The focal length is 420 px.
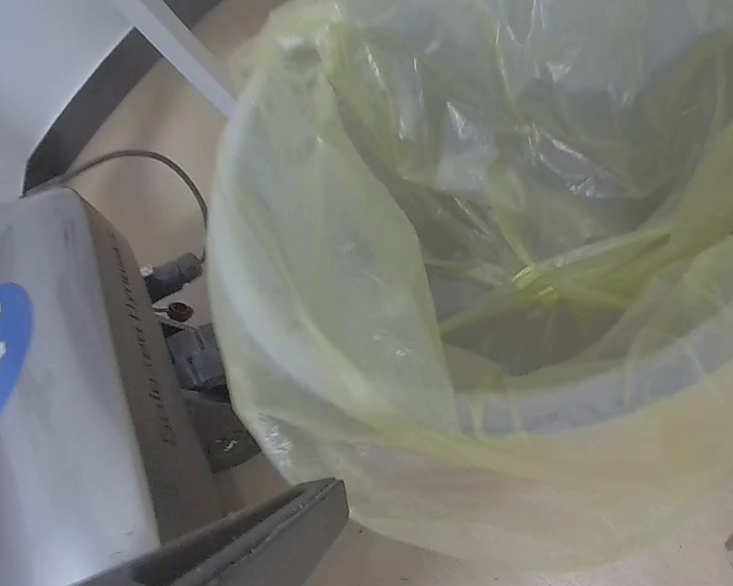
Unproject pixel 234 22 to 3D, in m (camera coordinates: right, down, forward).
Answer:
(-0.297, -0.518, 0.786)

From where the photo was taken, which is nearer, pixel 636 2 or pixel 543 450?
pixel 543 450

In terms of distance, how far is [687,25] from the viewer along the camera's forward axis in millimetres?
111

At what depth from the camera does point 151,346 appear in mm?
263

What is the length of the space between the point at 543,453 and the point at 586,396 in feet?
0.057

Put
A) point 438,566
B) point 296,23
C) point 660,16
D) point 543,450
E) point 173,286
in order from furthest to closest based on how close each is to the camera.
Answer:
point 173,286 → point 438,566 → point 296,23 → point 660,16 → point 543,450

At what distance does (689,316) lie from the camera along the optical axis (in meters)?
0.080

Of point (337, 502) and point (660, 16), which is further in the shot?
point (660, 16)

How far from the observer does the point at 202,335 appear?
33.6cm

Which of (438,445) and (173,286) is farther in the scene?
(173,286)

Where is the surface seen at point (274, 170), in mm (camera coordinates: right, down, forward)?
(-36, -44, 160)

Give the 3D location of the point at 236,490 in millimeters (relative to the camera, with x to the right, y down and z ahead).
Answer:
(-141, 196, 429)

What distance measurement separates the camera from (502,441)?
3.59 inches

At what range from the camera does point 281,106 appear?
171 mm

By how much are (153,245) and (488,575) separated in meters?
0.595

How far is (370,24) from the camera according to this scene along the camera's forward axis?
0.579 feet

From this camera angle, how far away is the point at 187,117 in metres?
0.712

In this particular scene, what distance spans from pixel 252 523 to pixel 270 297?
69mm

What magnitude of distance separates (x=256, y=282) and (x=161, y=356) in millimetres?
166

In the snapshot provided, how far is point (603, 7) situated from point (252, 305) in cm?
17.7

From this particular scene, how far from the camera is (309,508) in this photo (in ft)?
0.282

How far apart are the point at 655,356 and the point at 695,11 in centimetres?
13.6

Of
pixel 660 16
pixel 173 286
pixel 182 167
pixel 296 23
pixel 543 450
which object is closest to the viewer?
pixel 543 450
